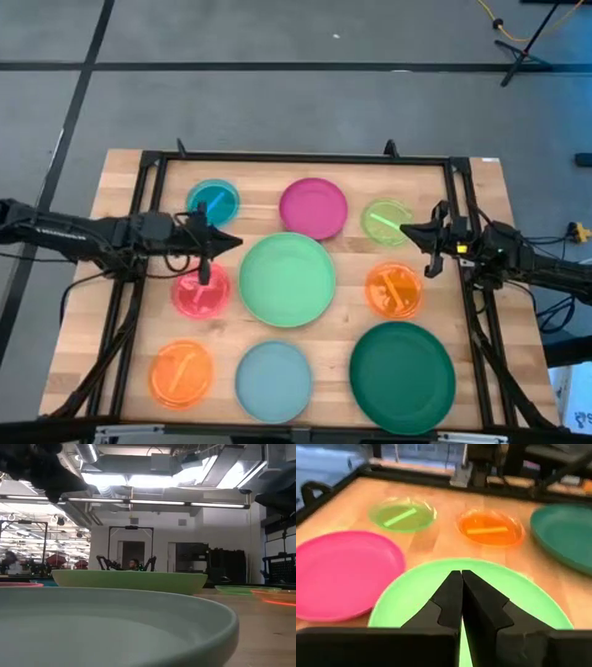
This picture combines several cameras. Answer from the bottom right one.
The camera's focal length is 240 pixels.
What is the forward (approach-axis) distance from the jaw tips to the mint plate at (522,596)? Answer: 8.3 inches.
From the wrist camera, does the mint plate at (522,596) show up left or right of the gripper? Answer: Right.
